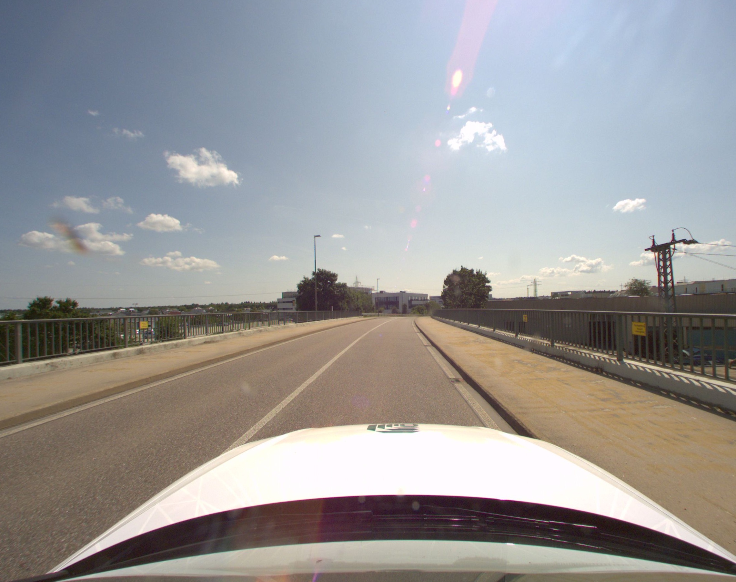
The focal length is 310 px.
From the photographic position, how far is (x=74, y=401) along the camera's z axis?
5.18 metres

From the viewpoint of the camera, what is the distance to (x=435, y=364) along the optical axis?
26.3ft

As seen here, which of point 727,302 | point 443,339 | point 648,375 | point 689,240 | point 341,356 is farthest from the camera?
point 727,302

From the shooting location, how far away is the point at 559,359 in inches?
275

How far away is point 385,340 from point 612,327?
30.2ft

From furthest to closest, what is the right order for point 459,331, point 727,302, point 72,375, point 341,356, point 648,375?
1. point 727,302
2. point 459,331
3. point 341,356
4. point 72,375
5. point 648,375

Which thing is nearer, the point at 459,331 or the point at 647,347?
the point at 647,347

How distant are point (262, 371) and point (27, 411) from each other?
145 inches

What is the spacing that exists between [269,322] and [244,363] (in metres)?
11.1

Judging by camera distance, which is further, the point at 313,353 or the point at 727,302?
the point at 727,302

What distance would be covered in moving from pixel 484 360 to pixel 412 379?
7.18 ft

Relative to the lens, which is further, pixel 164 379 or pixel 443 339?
pixel 443 339

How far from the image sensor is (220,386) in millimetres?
6107

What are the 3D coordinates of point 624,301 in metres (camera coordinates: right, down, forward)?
(47.62, 1.90, 54.99)

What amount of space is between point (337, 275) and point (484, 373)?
4679 cm

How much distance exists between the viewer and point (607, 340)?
5796 millimetres

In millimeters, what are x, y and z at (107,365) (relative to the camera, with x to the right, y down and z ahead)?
(-6354, 1802, 8029)

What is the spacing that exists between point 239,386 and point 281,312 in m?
15.7

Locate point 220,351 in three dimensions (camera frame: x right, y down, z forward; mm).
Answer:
(-4605, 1899, 10073)

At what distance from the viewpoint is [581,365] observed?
6.20 meters

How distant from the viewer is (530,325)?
9.32 meters

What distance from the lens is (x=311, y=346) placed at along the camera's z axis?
12187mm

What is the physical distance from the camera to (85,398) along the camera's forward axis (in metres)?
5.37
